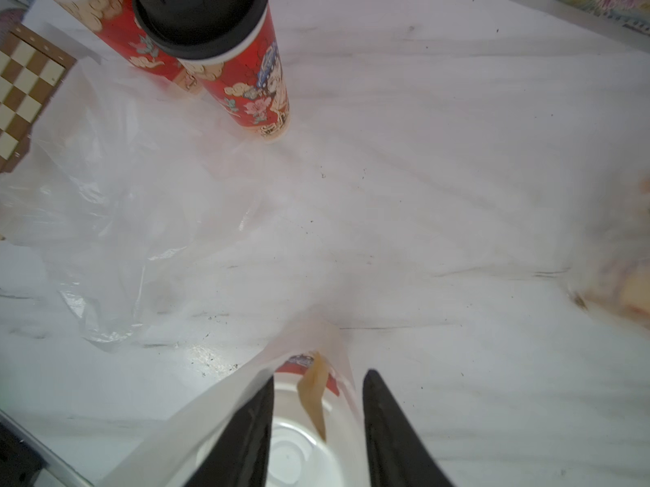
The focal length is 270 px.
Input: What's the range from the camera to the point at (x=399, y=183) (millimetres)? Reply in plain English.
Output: The point at (x=399, y=183) has a depth from the camera of 314 mm.
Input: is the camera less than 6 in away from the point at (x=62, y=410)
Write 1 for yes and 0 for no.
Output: 0
